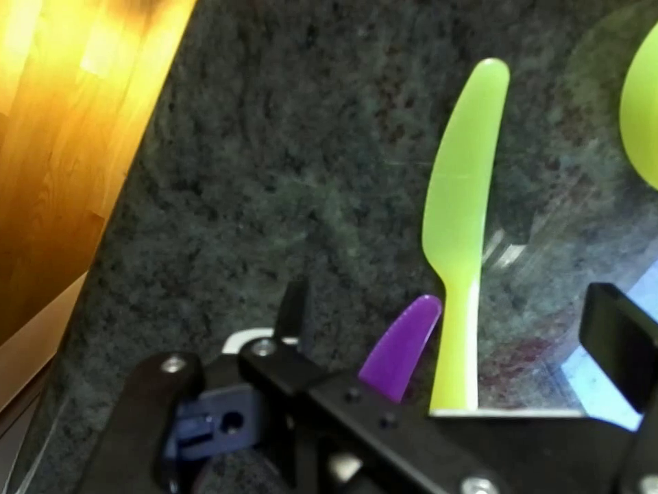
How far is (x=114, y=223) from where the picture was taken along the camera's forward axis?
198 millimetres

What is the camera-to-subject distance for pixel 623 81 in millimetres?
163

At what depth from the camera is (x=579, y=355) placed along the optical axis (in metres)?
0.21

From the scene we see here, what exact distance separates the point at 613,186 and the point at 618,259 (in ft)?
0.10

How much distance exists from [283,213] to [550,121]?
0.10 meters

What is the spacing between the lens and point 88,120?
43.51 inches

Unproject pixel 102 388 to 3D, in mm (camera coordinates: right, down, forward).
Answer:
(-100, 63, 226)

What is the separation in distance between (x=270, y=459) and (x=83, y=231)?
1238 millimetres

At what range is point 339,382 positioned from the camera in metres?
0.10

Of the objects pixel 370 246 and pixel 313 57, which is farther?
pixel 370 246

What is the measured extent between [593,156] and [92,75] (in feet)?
3.65

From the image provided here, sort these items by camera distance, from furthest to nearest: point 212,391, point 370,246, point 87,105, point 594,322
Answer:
1. point 87,105
2. point 370,246
3. point 594,322
4. point 212,391

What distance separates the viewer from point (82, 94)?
1084 mm

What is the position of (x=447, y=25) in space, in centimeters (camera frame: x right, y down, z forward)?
(3.8, -7.1, 16.0)

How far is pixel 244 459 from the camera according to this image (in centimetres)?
23.8

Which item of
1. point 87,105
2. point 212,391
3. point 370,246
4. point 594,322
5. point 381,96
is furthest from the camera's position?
point 87,105

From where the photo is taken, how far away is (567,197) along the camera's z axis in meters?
0.18

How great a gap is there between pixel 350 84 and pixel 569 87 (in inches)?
2.88

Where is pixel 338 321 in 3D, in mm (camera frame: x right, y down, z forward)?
(4, 30, 206)

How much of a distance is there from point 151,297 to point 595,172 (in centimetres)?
17.6

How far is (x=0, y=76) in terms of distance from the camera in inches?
42.62

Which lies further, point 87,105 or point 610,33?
point 87,105

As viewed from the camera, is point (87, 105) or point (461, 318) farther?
point (87, 105)
